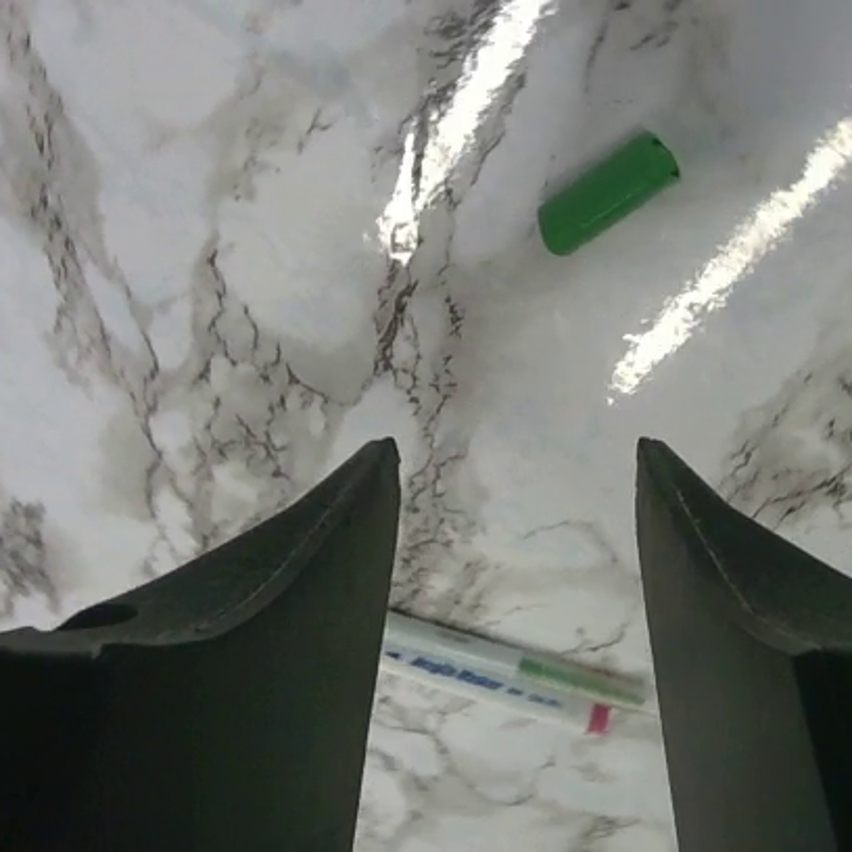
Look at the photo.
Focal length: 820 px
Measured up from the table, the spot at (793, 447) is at 0.0 cm.
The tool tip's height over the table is 5.7 cm.
